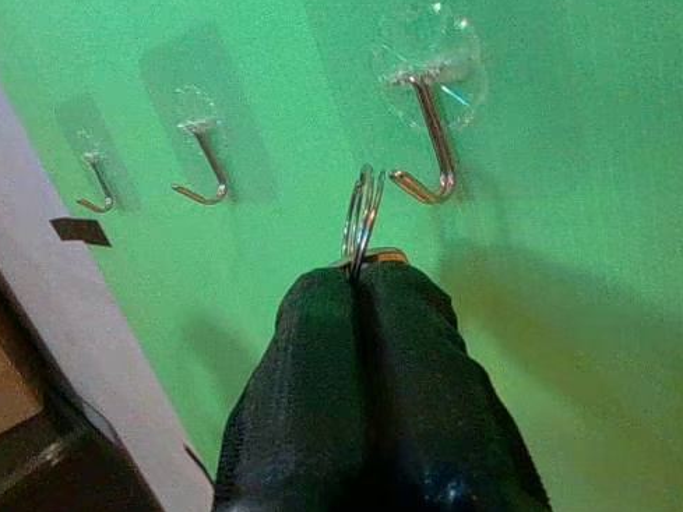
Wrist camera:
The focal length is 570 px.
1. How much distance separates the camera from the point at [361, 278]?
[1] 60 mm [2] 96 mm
[2]
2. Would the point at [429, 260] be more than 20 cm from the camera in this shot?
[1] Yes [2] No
[2]
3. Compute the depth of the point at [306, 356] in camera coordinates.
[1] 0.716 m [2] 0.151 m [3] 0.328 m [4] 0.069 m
[4]
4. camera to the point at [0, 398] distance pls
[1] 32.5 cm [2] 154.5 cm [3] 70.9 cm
[3]
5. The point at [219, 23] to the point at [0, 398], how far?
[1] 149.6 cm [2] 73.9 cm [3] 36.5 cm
[2]
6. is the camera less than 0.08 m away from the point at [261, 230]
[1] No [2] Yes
[1]
